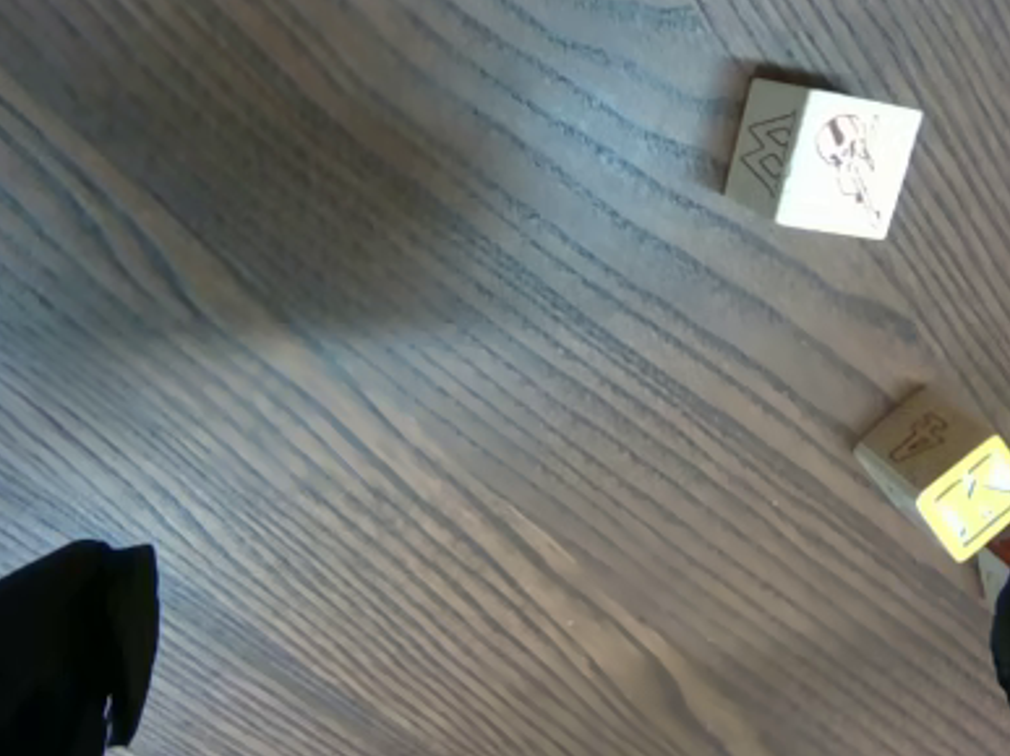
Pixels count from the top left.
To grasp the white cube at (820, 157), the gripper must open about 38mm.
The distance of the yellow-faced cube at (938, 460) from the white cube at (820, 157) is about 97mm.
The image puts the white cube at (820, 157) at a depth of 187mm.
